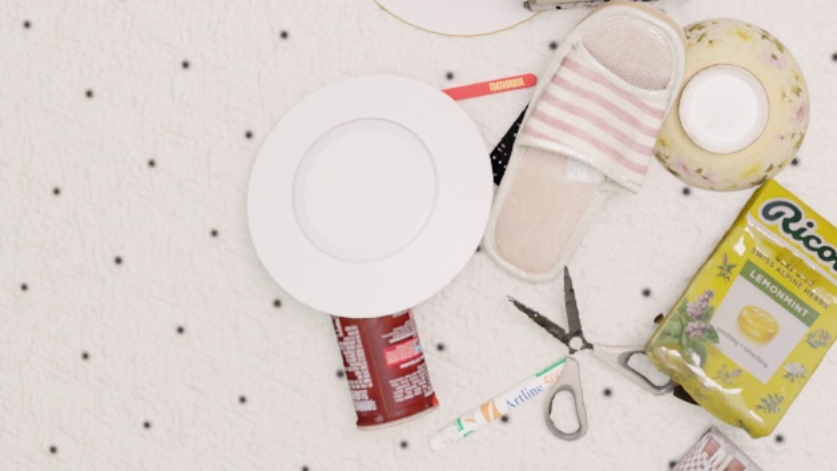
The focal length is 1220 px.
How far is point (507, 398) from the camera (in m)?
1.040
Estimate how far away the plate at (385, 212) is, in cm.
100.7
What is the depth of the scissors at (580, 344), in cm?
102.3
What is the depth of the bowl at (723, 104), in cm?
98.9
